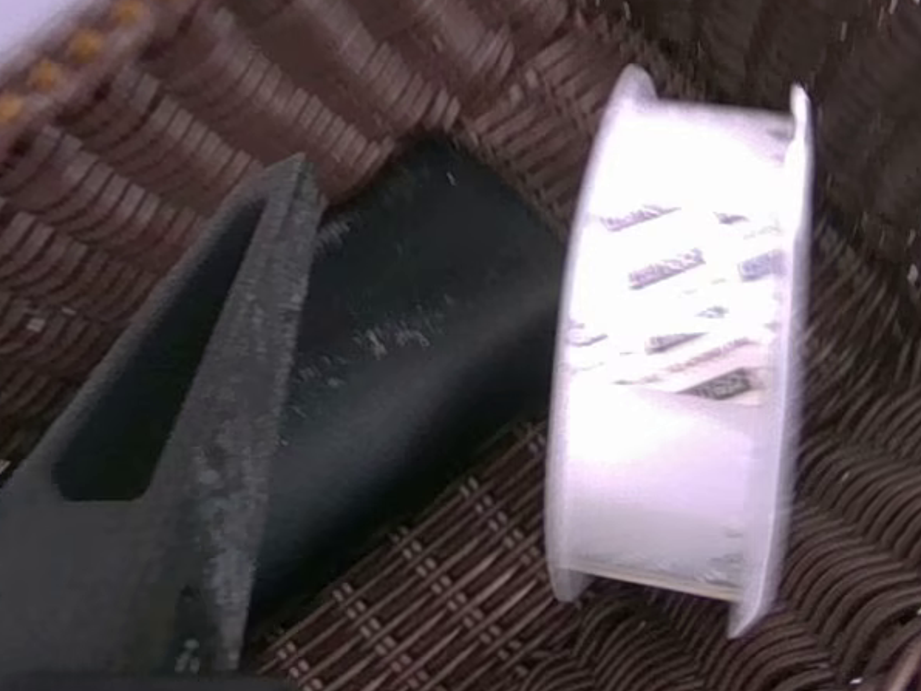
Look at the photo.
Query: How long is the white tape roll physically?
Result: 8.7 cm
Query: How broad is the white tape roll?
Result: 4.0 cm
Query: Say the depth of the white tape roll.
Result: 16.2 cm
